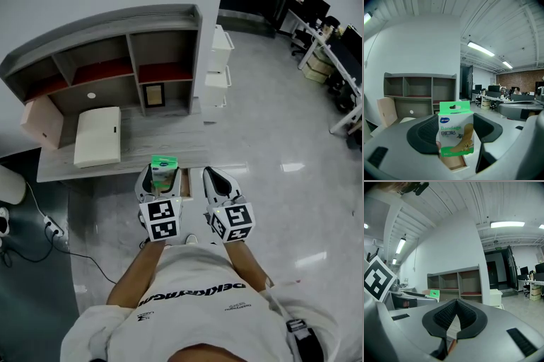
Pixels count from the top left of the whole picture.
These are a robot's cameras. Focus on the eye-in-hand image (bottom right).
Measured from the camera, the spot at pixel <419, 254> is 143.1 centimeters away.
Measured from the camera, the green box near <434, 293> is 18.7 centimeters away.
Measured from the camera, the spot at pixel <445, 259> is 89.0 centimeters away.
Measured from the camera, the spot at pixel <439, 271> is 93.8 centimeters away.
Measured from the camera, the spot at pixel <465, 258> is 72.4 centimeters away.
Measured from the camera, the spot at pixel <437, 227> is 115.6 centimeters away.
